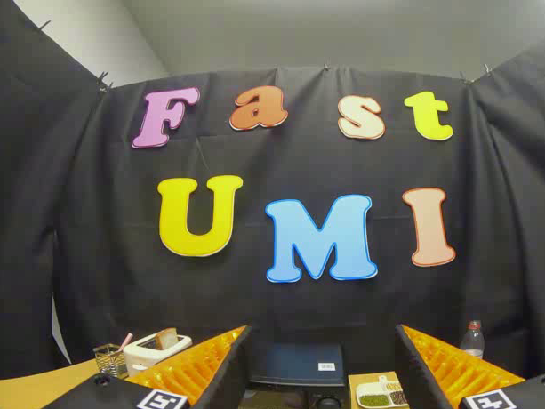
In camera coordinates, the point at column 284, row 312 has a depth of 84.2 cm.
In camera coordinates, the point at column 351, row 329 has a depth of 79.4 cm.
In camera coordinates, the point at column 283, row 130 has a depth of 111.2 cm.
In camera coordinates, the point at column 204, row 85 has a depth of 128.5 cm.
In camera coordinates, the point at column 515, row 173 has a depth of 76.6 cm.
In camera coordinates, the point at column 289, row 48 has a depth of 244.9 cm.
